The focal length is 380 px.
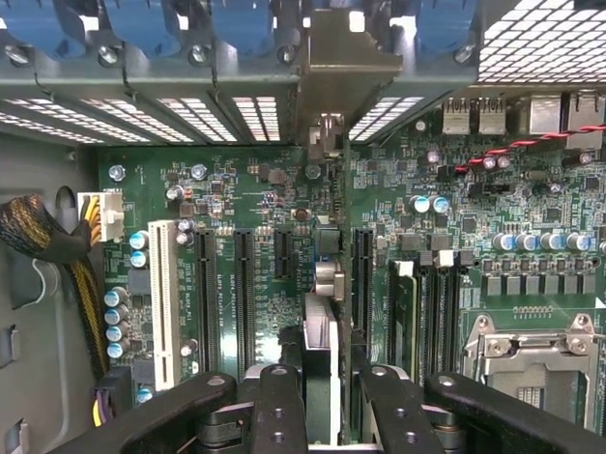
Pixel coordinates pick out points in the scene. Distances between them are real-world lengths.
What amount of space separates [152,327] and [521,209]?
0.678ft

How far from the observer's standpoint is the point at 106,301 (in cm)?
19.1

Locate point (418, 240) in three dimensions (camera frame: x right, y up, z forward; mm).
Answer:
(60, -7, 197)

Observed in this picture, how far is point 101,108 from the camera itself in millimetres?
111

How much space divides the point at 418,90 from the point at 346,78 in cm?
2.2

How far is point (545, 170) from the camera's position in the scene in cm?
20.2

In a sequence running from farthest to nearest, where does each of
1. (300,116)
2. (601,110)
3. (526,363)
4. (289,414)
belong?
(526,363) → (601,110) → (300,116) → (289,414)

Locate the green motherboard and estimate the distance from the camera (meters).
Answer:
(253, 186), 0.197 meters

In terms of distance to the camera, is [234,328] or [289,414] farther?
[234,328]

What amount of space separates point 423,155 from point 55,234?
0.549 feet

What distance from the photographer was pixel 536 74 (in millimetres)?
152

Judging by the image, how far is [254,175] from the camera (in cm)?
19.7

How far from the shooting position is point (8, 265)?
141 mm

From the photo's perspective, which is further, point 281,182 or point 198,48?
point 281,182

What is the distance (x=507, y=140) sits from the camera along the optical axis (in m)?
0.192

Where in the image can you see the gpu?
[320,342]

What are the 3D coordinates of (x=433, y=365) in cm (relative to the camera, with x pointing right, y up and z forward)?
(7.1, -7.5, 20.5)

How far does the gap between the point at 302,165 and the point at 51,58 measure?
127 mm

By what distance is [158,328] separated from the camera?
188 mm
